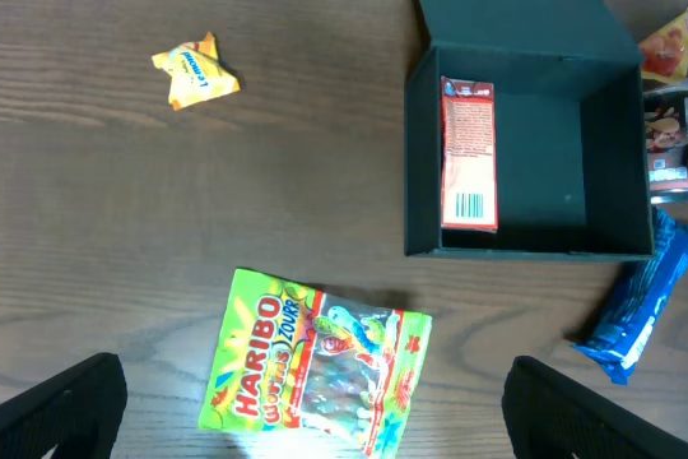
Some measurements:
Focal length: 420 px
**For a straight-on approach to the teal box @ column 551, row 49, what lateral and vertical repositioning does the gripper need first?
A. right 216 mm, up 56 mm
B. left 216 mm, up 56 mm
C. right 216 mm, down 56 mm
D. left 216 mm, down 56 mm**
A.

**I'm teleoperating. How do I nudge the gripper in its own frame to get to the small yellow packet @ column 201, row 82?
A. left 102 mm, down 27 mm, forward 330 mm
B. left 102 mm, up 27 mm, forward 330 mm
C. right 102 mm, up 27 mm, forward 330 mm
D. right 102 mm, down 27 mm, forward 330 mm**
B.

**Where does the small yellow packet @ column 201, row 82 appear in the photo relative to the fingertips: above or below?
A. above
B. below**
A.

